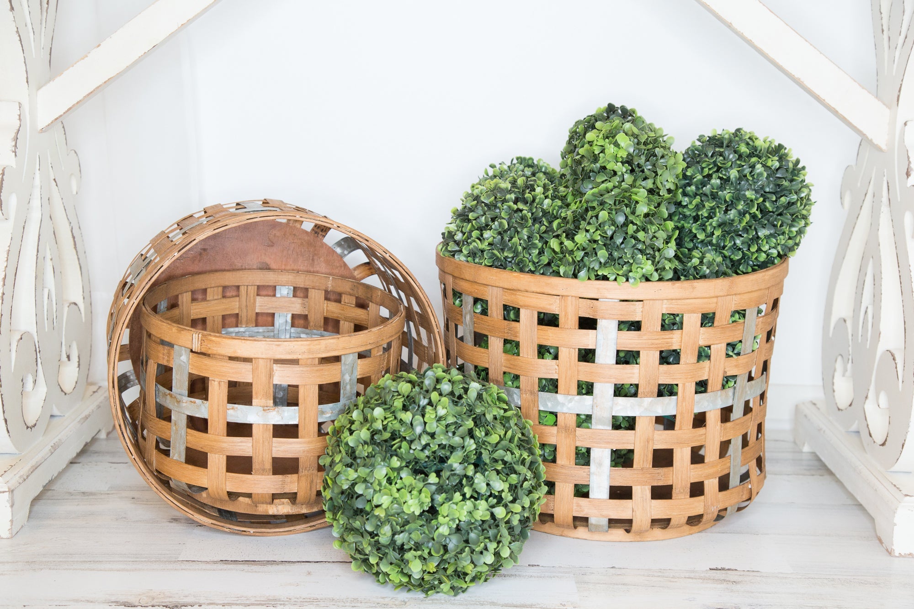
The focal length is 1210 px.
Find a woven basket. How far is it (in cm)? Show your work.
Pixel: (661, 405)
Opposite edges: (441, 287), (762, 463)
Apparent span = √((762 − 441)² + (463 − 287)²) = 366 px
Actual span ≈ 39.1 cm
Distance from the camera = focal length × actual span / apparent span = 1210 × 39.1 / 366 = 129.3 cm
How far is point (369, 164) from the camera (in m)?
1.625
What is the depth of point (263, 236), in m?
1.504
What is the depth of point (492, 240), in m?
1.299
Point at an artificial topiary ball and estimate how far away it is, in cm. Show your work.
Pixel: (431, 481)
Opposite edges: (406, 373), (459, 592)
Apparent span = √((459 − 406)² + (592 − 373)²) = 225 px
Actual span ≈ 22.2 cm
Distance from the camera = focal length × actual span / apparent span = 1210 × 22.2 / 225 = 119.4 cm
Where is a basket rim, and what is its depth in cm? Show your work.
Pixel: (610, 286)
Opposite edges: (440, 272), (778, 283)
Apparent span = √((778 − 440)² + (283 − 272)²) = 338 px
Actual span ≈ 35.2 cm
Distance from the camera = focal length × actual span / apparent span = 1210 × 35.2 / 338 = 126.0 cm
